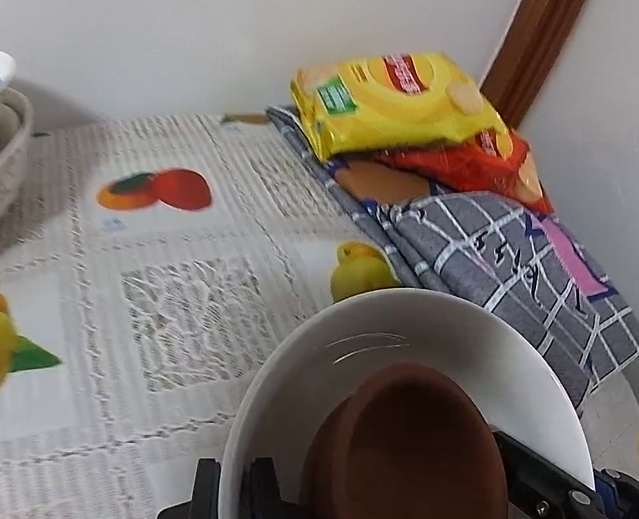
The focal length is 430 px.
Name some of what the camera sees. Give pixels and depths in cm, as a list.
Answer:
- white bowl [434, 325]: 13.5 cm

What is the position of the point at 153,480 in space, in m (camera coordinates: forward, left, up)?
(0.161, 0.073, -0.098)

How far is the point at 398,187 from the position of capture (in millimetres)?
385

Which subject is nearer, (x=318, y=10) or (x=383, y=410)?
(x=383, y=410)

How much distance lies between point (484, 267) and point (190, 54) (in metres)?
0.309

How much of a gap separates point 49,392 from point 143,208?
5.79 inches

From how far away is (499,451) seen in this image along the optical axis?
12.3cm

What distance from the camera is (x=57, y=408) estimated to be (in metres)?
0.166

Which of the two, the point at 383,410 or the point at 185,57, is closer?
the point at 383,410

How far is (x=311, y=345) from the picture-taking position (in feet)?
0.362

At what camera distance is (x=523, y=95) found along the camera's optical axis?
0.546 meters

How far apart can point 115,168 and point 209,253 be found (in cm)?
11.6

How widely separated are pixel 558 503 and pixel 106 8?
1.367 ft

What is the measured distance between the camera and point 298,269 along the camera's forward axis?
0.279m

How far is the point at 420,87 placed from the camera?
35.6 cm

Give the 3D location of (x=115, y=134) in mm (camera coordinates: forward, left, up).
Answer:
(335, 171, 119)

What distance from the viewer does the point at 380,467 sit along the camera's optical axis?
113 mm

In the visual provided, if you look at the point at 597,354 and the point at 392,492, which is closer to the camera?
the point at 392,492
